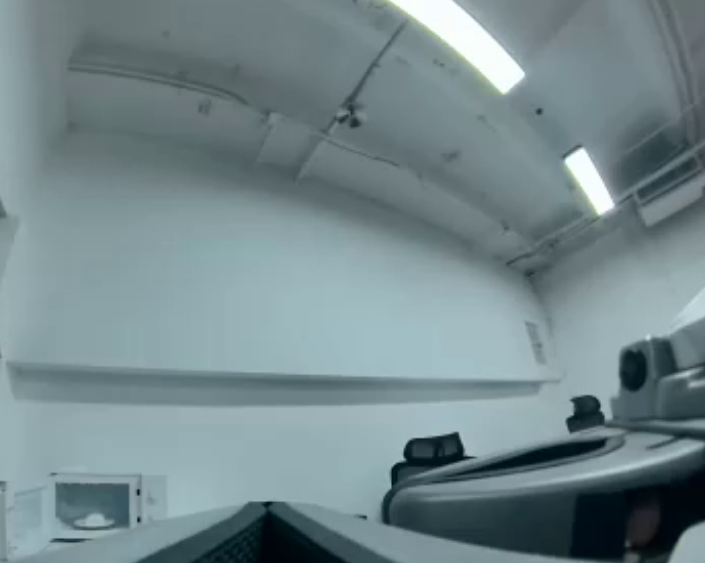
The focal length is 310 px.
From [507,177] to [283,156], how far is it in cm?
227.8

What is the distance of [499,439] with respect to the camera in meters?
2.734

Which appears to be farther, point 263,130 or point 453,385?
point 453,385

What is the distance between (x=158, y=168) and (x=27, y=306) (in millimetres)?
1191

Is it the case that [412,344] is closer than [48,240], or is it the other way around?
[48,240]

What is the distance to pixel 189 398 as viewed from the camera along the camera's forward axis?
132.8cm

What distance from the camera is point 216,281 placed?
1.595 meters

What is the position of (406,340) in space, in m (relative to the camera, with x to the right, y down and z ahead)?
(0.406, 0.425, 2.289)

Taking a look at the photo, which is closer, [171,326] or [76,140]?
[171,326]

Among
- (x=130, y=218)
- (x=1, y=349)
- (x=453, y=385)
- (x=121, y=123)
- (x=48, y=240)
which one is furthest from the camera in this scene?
(x=453, y=385)

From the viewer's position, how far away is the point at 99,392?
1.072 metres

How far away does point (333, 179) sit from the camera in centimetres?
269.4

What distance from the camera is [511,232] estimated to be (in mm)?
3595

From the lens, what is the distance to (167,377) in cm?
131.0

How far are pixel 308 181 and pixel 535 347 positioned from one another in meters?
3.367

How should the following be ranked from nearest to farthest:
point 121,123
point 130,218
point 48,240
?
point 48,240
point 130,218
point 121,123

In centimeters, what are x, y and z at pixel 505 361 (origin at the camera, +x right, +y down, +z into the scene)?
(160.2, 75.8, 311.4)

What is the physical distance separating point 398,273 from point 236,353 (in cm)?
157.5

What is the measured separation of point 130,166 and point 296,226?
1171 millimetres

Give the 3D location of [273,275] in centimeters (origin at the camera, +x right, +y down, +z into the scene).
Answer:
(-47.1, -4.7, 185.1)

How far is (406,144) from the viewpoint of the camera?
2.723 m

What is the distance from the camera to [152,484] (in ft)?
2.562

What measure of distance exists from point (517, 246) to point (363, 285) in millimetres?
2779
